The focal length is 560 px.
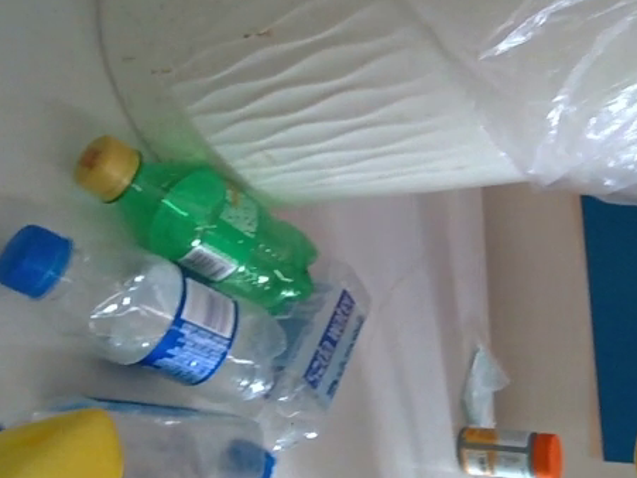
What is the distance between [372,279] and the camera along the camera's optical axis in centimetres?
53.7

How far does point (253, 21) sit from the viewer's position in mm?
258

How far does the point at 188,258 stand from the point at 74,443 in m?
0.23

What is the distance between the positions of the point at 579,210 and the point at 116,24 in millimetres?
669

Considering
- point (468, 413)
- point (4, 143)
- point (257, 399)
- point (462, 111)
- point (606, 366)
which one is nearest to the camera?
point (462, 111)

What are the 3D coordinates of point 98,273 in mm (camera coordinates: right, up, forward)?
(-104, -16, 272)

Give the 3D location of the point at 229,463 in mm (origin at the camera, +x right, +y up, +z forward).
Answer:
(-47, -120, 303)

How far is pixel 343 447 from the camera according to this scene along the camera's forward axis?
472mm

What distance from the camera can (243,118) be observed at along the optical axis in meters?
0.29

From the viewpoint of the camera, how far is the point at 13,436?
0.09 metres

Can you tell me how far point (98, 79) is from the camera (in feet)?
1.08

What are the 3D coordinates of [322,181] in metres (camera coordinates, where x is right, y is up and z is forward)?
(0.003, 0.033, 0.319)

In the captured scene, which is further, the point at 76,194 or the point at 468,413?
the point at 468,413

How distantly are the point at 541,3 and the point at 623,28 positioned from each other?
0.092 ft

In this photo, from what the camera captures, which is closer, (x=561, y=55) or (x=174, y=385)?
(x=561, y=55)

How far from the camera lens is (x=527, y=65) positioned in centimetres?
19.3

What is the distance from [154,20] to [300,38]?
0.10 meters

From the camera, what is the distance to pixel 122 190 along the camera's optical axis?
0.938ft

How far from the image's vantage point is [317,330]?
374 mm

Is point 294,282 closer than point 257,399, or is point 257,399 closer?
point 257,399

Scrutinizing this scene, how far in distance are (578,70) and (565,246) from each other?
0.65 m

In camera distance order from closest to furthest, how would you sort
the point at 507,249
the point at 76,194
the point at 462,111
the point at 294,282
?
1. the point at 462,111
2. the point at 76,194
3. the point at 294,282
4. the point at 507,249

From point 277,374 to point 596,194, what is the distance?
210 millimetres
